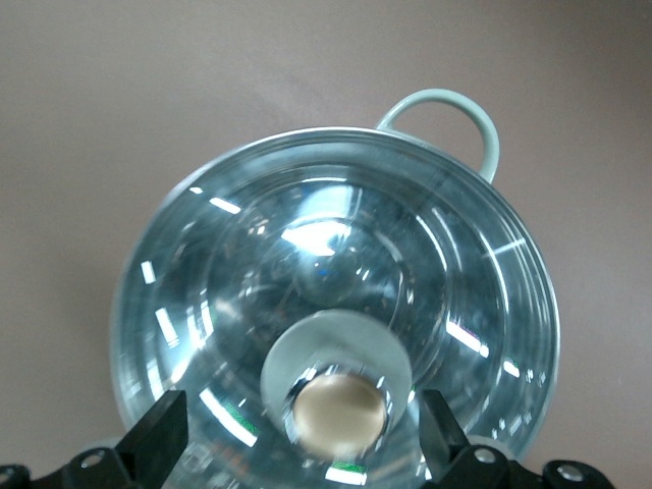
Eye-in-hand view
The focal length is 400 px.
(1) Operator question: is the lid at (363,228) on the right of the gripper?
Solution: Yes
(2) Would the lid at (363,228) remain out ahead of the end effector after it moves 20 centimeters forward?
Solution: No
